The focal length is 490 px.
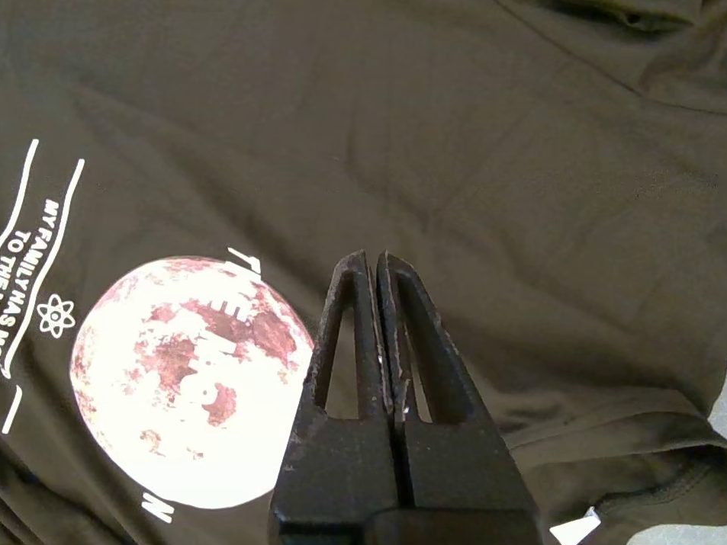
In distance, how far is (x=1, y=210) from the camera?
250 mm

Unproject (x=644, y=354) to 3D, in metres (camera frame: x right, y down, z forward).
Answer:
(0.136, 0.040, 0.247)

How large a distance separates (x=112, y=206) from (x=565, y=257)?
23.2cm

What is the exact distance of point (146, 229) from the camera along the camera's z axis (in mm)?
250

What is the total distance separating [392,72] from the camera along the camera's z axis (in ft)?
0.786

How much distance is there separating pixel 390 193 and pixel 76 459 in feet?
0.754

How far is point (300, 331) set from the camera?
0.834 feet

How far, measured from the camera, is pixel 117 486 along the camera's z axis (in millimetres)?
272

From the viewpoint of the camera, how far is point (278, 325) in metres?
0.254

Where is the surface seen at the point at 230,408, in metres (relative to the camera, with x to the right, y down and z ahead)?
(-0.072, 0.074, 0.260)

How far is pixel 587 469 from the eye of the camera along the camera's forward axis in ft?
0.826

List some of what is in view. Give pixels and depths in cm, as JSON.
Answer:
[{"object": "garment", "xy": [449, 113], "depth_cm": 24.1}]

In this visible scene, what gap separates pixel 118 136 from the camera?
0.800 feet

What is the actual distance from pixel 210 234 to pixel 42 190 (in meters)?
0.095

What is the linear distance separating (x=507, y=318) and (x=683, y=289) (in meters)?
0.084
